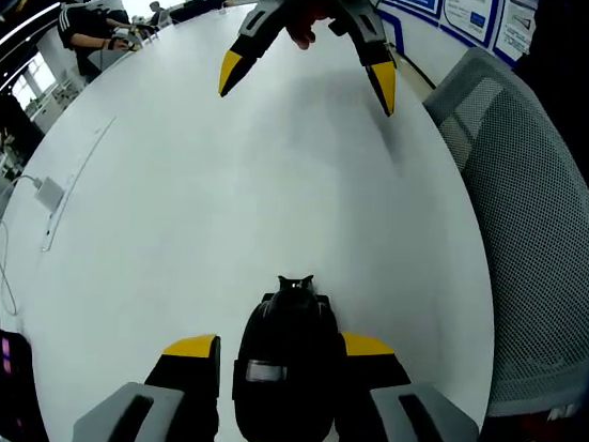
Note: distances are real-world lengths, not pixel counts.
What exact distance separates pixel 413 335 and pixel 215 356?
0.502ft

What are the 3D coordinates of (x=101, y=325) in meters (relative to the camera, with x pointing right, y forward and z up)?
(-0.200, 0.151, -0.106)

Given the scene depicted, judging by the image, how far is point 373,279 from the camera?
0.173 metres

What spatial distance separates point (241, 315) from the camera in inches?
6.40

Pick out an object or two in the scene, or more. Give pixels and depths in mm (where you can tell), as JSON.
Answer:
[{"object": "mesh chair", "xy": [526, 218]}, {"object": "tape measure", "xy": [282, 384], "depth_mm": 63}]

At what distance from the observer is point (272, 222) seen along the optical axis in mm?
200

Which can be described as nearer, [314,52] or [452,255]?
[452,255]

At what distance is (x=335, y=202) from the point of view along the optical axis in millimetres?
207

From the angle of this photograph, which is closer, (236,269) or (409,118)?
(236,269)

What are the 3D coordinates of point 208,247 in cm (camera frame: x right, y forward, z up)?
(-7.6, 19.0, -2.3)

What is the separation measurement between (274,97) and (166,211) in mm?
217

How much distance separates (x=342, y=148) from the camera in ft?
0.787

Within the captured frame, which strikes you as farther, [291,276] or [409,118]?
[409,118]

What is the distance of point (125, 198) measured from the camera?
224 mm

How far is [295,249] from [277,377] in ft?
0.415

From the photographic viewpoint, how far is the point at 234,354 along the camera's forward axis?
148 millimetres

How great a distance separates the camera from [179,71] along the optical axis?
40.7cm

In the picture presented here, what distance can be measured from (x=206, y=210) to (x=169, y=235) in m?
0.046
